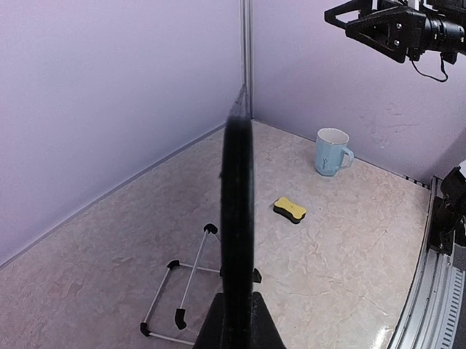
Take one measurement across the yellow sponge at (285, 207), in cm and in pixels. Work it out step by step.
True size ≈ 7.0 cm
Edges: (275, 201), (302, 217)
Size in the image = √((302 − 275)² + (217 − 201)²) = 31 px
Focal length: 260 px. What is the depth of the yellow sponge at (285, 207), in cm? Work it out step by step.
Depth = focal length × true size / size in the image = 260 × 7.0 / 31 = 58.7 cm
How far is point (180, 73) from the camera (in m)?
0.71
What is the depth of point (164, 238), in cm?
51.8
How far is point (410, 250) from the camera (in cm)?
45.0
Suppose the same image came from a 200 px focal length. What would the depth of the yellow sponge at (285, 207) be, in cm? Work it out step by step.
Depth = focal length × true size / size in the image = 200 × 7.0 / 31 = 45.2 cm
